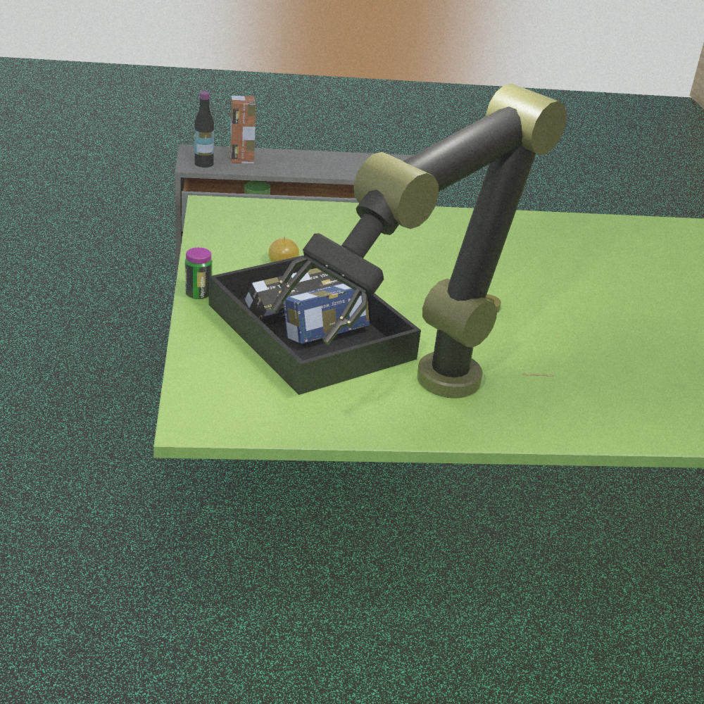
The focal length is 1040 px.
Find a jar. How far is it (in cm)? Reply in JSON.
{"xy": [198, 272], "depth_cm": 234.7}
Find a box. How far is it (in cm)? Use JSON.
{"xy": [319, 312], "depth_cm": 223.6}
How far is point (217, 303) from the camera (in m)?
2.329
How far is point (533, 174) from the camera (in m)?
5.470
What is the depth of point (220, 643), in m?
2.637
